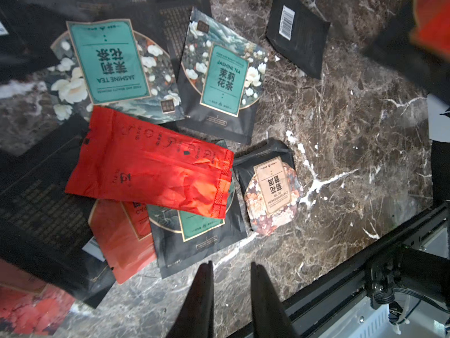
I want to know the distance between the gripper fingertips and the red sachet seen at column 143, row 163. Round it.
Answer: 9 centimeters
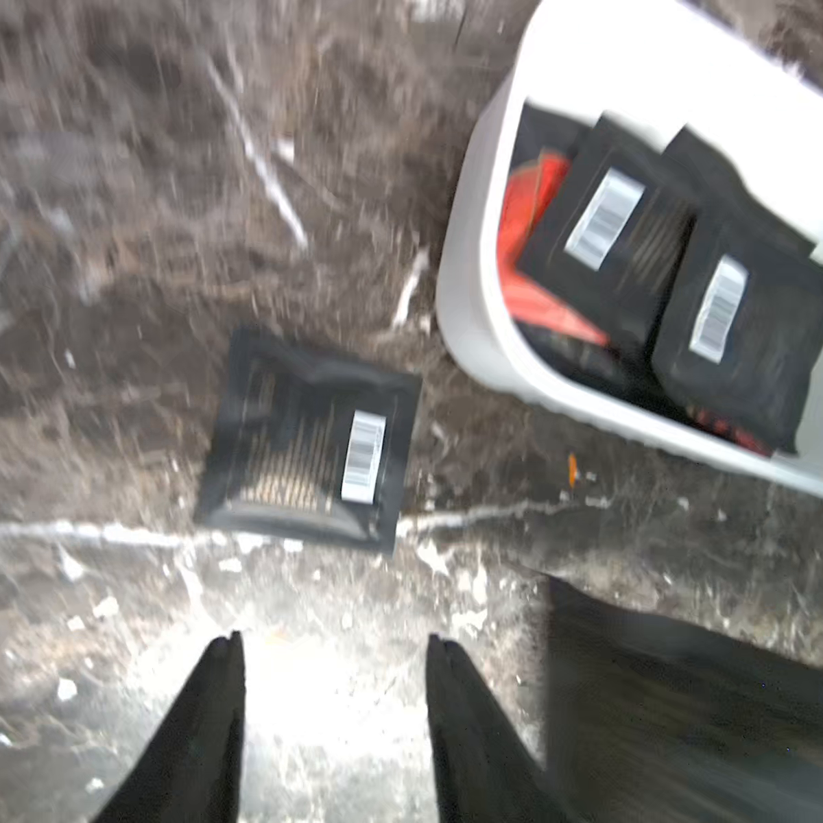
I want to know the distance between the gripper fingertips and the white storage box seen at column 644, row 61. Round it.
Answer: 28 centimeters
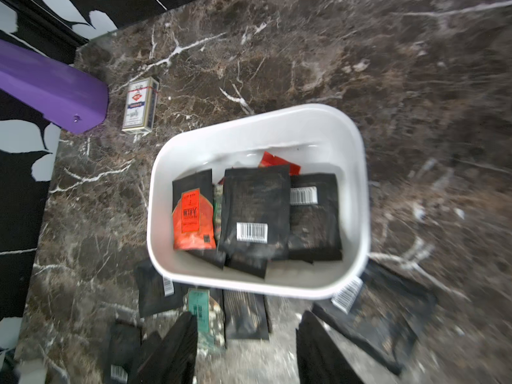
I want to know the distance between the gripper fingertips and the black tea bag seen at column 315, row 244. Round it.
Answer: 15 centimeters
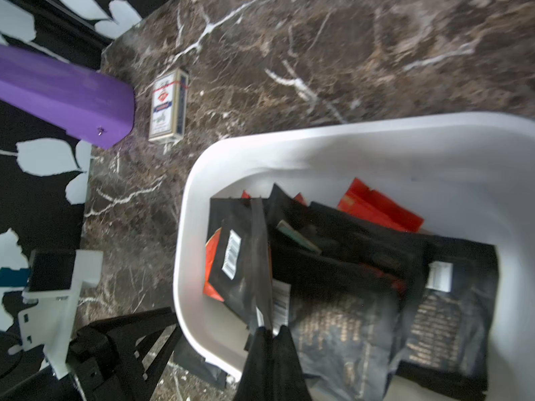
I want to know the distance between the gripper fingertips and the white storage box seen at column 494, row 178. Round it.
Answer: 16 centimeters
